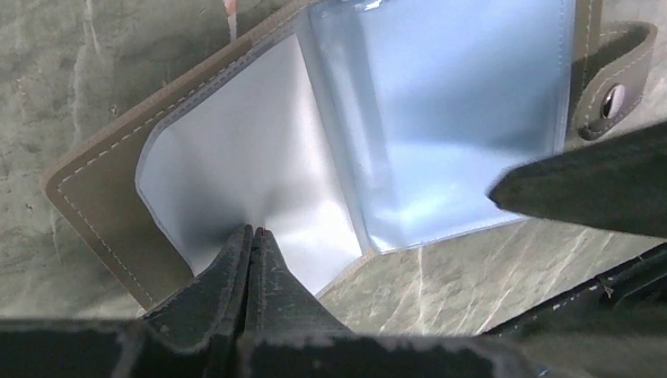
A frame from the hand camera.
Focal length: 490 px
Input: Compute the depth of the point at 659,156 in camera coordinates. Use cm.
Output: 11.8
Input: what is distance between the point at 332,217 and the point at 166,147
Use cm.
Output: 6.4
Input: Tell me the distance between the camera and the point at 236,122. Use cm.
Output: 12.2
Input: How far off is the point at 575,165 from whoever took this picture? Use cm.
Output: 12.4
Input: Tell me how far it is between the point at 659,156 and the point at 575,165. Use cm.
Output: 1.7
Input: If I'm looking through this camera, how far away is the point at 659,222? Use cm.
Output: 13.7
